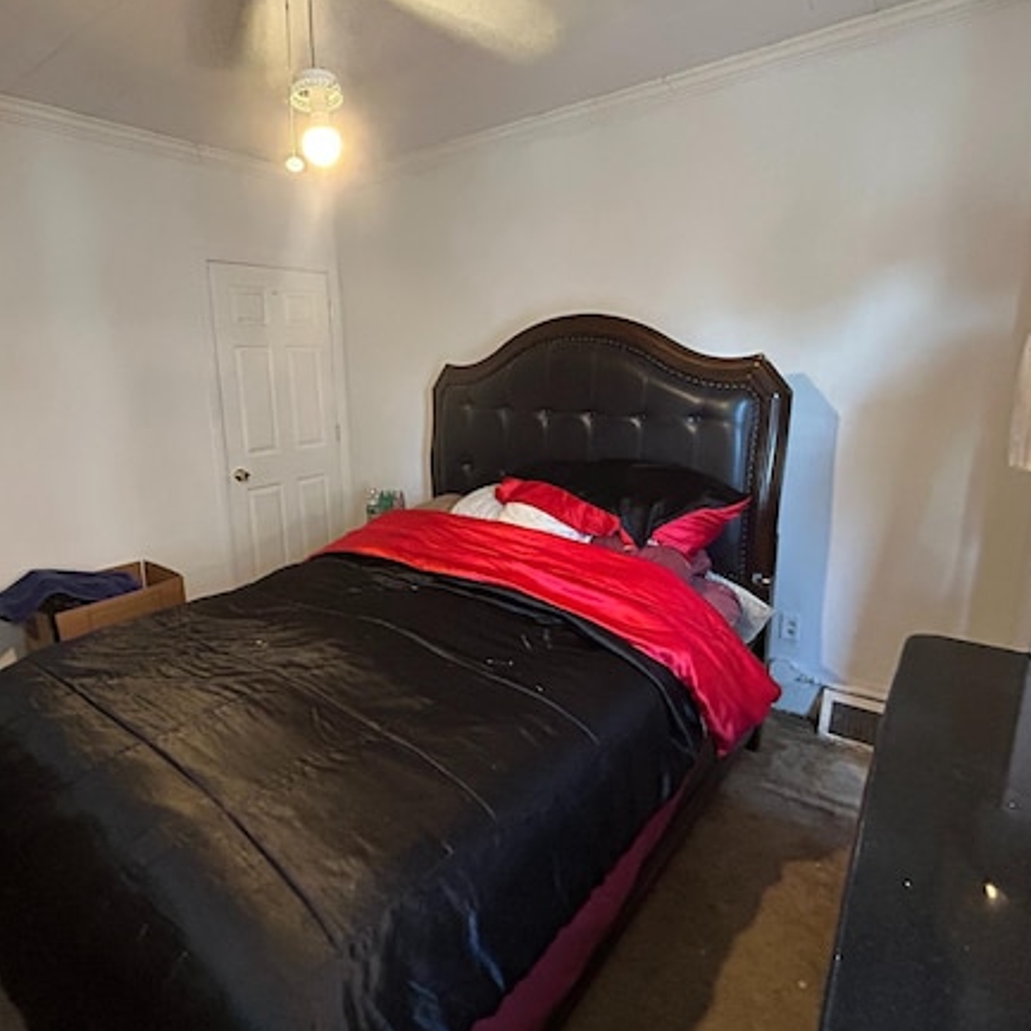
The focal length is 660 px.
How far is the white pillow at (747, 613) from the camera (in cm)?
229.8
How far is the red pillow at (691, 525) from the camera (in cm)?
226.0
